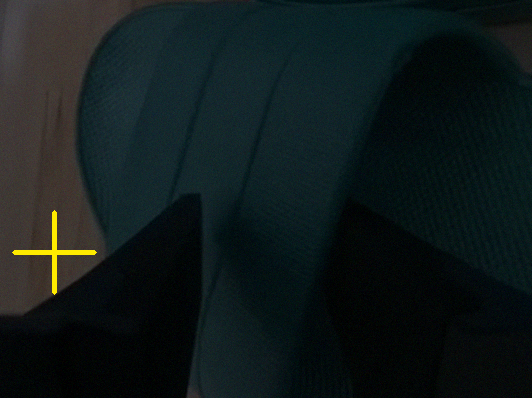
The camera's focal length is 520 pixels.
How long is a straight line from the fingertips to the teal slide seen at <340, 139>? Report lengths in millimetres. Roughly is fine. 28 mm
